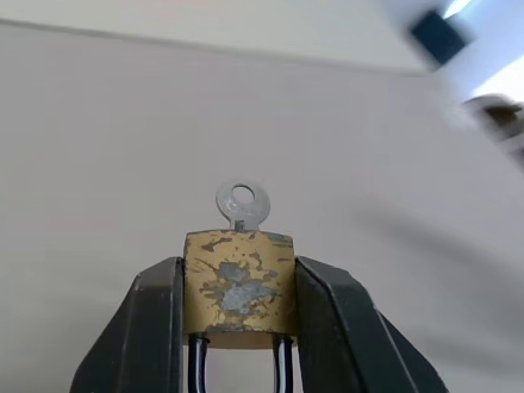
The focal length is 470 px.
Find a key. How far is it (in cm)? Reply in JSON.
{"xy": [241, 205], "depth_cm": 10.8}
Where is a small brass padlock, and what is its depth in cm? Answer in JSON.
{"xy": [238, 287], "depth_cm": 9.1}
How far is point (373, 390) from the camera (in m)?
0.062
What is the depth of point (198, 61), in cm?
25.9
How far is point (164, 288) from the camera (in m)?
0.080
